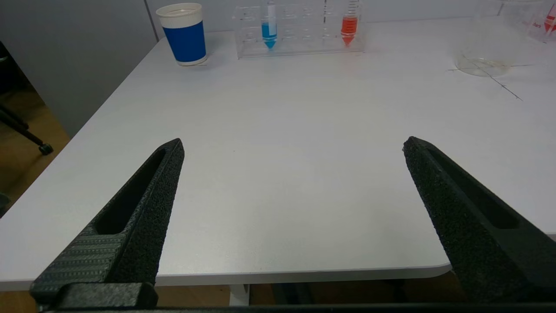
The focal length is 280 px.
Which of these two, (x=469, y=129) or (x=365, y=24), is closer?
(x=469, y=129)

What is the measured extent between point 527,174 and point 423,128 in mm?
106

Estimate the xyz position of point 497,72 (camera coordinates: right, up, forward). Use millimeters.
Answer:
(330, 122, 411)

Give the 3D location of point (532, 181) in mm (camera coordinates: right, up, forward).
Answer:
(243, -26, 262)

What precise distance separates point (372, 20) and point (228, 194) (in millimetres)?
578

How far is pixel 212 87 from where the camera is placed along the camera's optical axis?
452 millimetres

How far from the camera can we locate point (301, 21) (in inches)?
21.16

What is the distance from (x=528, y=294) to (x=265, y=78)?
0.436 meters

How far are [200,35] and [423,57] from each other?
1.297 feet

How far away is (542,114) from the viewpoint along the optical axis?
1.100ft

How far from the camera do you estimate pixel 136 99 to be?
441mm

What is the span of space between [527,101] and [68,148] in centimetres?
59.7

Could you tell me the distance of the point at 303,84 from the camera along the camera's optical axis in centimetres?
43.5

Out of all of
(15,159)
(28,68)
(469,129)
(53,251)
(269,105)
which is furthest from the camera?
(15,159)

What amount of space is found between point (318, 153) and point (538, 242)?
249 mm

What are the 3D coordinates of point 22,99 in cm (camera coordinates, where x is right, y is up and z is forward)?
(-196.9, 42.9, 216.5)

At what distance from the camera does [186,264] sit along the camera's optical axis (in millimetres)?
226

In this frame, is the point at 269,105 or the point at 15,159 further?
the point at 15,159

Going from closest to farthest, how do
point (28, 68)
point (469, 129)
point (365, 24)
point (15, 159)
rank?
1. point (469, 129)
2. point (365, 24)
3. point (28, 68)
4. point (15, 159)

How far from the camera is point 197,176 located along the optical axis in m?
0.301

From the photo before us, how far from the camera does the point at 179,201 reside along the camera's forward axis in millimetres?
276

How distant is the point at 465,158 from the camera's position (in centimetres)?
29.1

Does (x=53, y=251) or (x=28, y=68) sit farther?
(x=28, y=68)
